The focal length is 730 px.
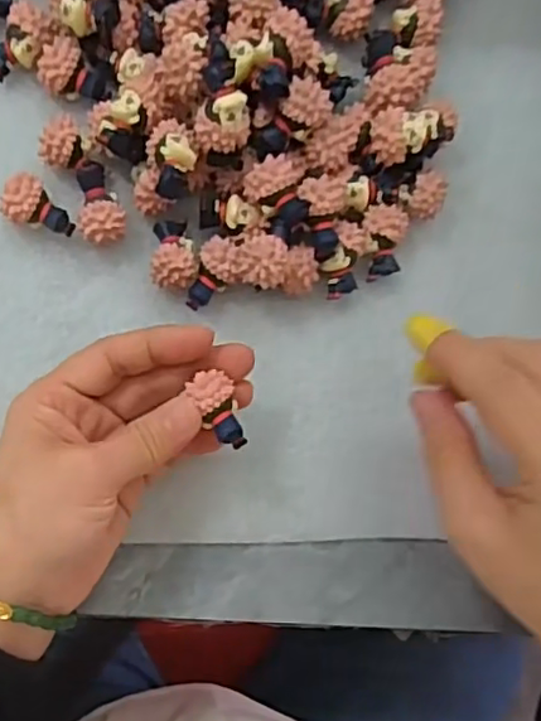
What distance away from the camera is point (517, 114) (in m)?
0.375

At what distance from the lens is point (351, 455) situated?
334 mm

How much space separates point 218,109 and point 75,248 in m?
0.083

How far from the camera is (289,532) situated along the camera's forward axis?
12.66 inches

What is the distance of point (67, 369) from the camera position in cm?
27.4

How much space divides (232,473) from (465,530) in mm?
101

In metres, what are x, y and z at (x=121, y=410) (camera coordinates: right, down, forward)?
(-0.060, 0.020, 0.287)

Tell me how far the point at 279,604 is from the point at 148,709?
146 millimetres

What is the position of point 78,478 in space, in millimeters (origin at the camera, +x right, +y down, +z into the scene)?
(-67, 41, 245)

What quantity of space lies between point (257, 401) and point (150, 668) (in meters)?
0.279

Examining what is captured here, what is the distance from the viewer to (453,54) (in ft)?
1.251

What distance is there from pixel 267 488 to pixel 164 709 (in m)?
0.177

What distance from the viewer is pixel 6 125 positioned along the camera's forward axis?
32.9 cm

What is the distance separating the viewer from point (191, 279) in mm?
318

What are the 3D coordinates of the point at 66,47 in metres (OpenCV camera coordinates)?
(-0.086, -0.125, 0.322)

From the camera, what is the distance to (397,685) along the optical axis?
486 mm

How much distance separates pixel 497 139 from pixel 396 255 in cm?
6.9

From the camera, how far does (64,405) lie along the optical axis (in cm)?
27.1
